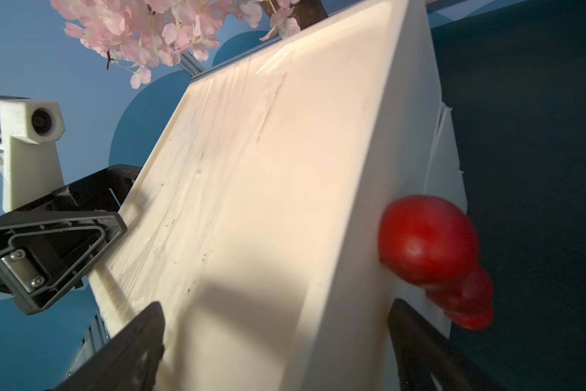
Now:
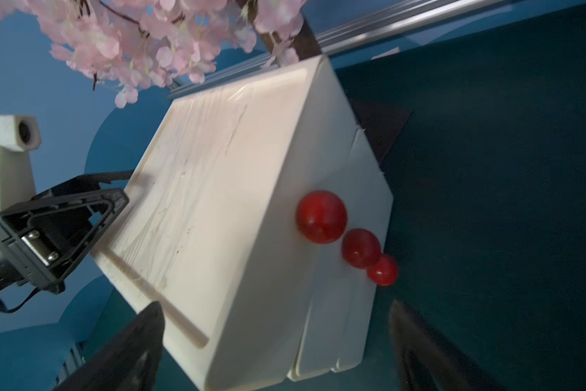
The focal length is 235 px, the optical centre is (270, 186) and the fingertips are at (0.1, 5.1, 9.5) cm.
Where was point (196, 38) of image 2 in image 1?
[197, 11]
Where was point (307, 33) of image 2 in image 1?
[313, 2]
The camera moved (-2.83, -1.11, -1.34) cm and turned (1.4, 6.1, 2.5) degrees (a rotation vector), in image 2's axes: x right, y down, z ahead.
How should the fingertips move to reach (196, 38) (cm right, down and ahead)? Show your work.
Match in image 1: (197, 11)
Lens distortion: small
Without the rotation = (197, 11) rotated by (-1.4, -6.1, -2.5) degrees = (162, 17)
Parallax in x = 162 - 196 = -34 px
Pixels from centre = 162 - 270 = -108 px
Depth = (focal length * move right - pixels from centre * move ahead) / parallax = (235 * (-2.83) - (-108) * (-1.34)) / (-34) = (-665.05 - 144.72) / (-34) = -809.77 / (-34) = 23.8 cm
Right of the camera ≈ -7.5 cm
Down from the camera ≈ -13.9 cm
Offset = (right, down, depth) - fingertips = (-7.5, -13.9, 23.8) - (0.1, 5.1, 9.5) = (-7.6, -19.0, 14.3) cm
Would closing now pinch that exact spot? no
